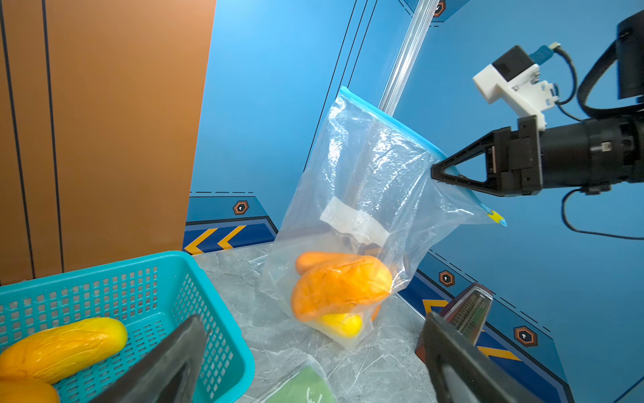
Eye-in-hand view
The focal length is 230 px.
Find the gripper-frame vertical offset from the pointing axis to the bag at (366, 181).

The up/down offset of the bag at (366, 181) from the tool axis, in the end effector's frame, is 3.9 cm down.

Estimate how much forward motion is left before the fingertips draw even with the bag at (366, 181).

23.7 cm.

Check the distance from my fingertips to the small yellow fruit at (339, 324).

Estimated at 32.4 cm.

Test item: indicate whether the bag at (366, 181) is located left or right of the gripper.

right

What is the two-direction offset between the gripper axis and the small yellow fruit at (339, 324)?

The gripper should go 4.2 cm to the right and 26.2 cm down.

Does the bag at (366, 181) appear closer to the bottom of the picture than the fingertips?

No.

